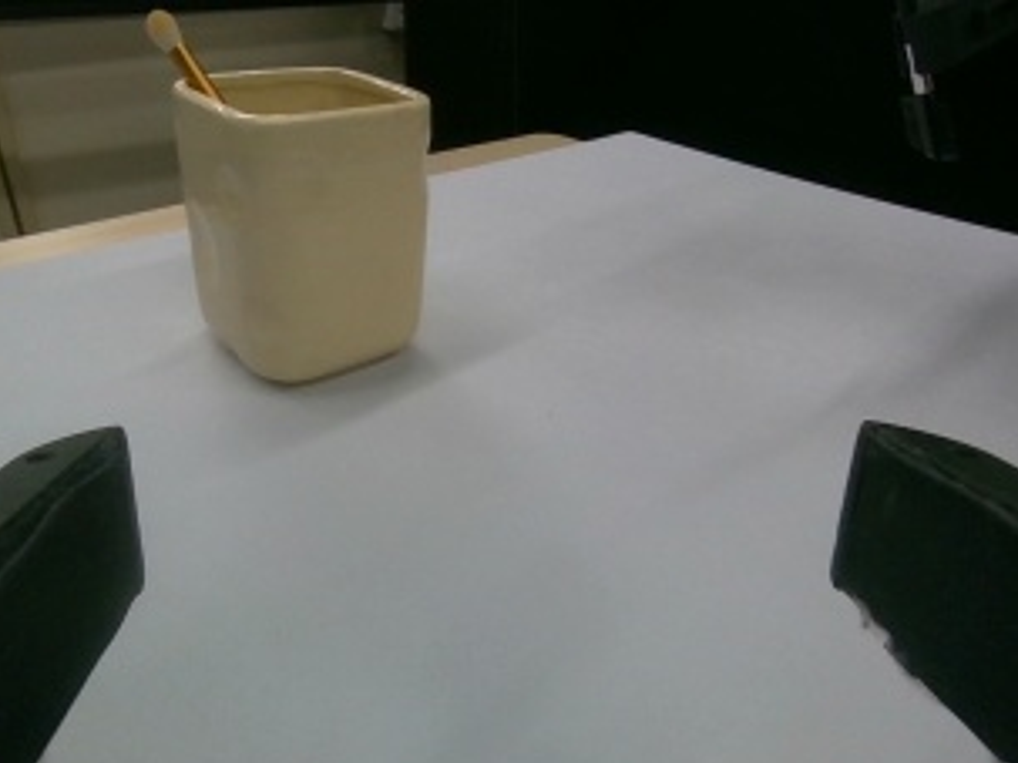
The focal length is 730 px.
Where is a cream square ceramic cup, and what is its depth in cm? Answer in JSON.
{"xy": [300, 156], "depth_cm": 24.9}
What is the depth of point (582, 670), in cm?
19.8
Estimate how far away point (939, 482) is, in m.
0.075
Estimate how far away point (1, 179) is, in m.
1.309
